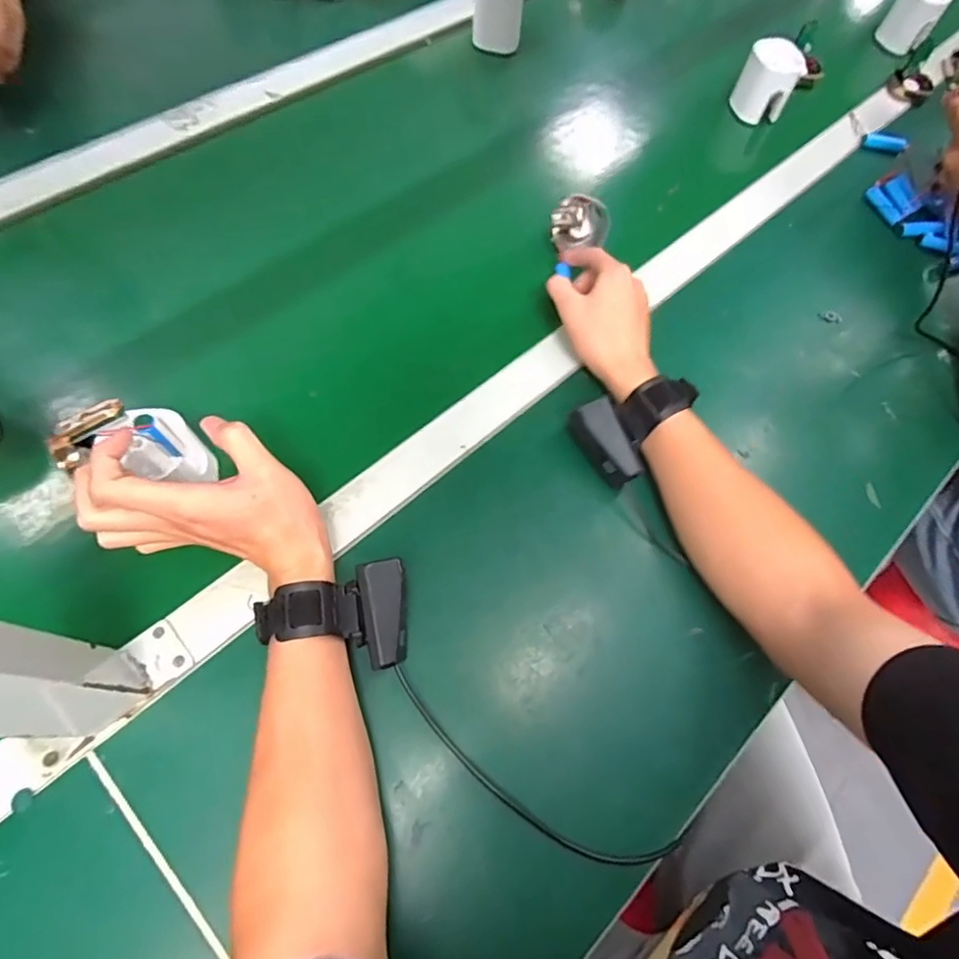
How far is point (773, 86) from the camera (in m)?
0.656
